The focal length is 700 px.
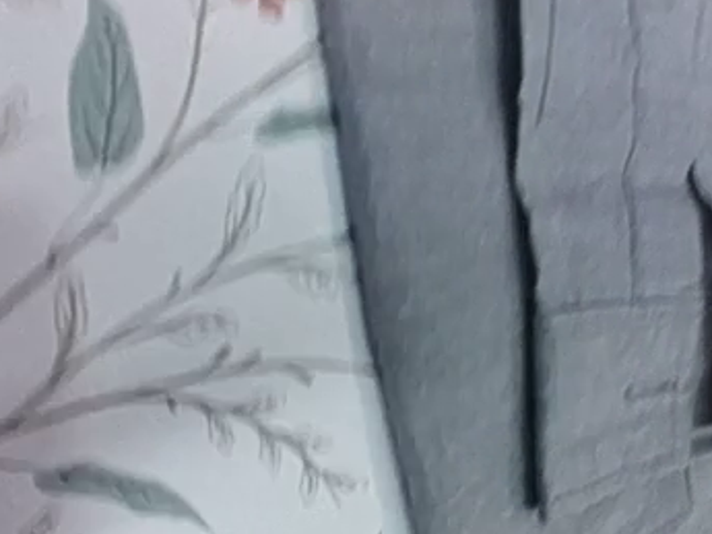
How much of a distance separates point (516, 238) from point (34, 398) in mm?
107

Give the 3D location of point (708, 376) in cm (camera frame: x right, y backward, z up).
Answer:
(10.4, -18.8, -3.1)

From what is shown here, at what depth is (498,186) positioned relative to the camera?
154 millimetres

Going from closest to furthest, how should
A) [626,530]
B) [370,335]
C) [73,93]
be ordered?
1. [73,93]
2. [370,335]
3. [626,530]

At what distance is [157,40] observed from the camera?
117 mm

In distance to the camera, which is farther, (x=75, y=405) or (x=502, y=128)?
(x=502, y=128)

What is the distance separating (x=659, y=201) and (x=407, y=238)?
79 millimetres

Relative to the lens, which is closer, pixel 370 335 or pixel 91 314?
pixel 91 314

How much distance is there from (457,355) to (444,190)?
36 millimetres

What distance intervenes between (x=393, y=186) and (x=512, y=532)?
9.2 centimetres

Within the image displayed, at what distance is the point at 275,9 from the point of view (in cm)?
12.7

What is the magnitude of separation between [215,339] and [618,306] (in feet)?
0.333

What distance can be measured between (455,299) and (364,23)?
0.061m

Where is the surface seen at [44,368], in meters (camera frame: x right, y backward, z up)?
(-0.053, -0.112, -0.016)

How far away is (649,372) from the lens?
17.8cm

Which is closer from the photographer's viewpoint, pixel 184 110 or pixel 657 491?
pixel 184 110

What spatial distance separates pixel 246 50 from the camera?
125mm

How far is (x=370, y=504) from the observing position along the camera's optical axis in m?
0.147

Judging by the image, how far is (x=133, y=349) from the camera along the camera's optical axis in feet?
0.391

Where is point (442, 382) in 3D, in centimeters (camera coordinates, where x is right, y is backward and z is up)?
(1.9, -15.0, -2.5)

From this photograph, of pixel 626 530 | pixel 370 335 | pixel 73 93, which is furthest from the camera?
pixel 626 530

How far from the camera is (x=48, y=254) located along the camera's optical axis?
0.364 ft

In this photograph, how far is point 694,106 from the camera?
0.181 metres
